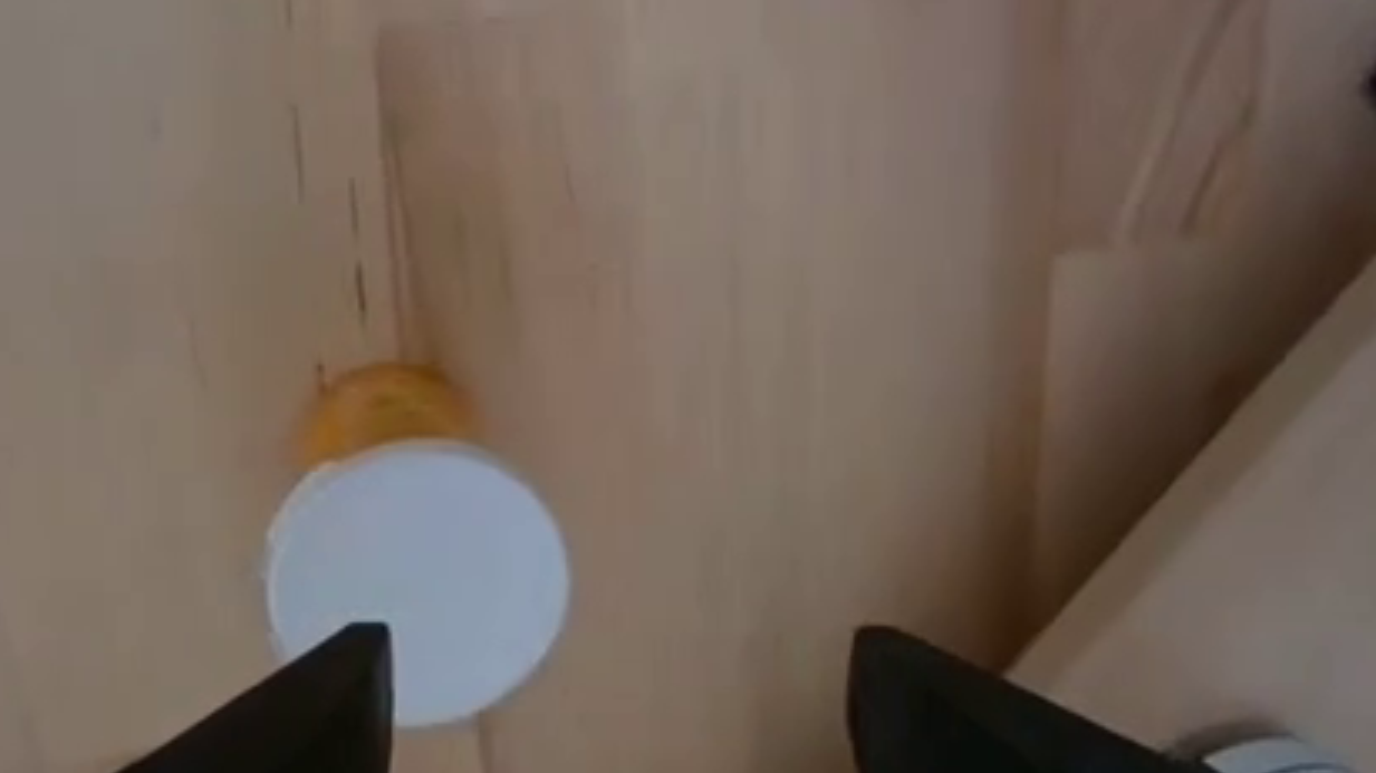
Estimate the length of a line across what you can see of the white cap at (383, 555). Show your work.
Physical size ≈ 4.6 cm
Edges: (284, 499), (549, 650)
Apparent size = sqrt((549 - 284)^2 + (650 - 499)^2) = 305 px
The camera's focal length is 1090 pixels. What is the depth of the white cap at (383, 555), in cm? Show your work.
Depth = focal length * physical size / apparent size = 1090 * 4.6 / 305 = 16.4 cm
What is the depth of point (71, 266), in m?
0.20
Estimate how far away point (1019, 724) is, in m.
0.08
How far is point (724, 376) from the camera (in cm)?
22.9
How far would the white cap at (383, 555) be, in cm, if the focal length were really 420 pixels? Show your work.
Depth = focal length * physical size / apparent size = 420 * 4.6 / 305 = 6.3 cm
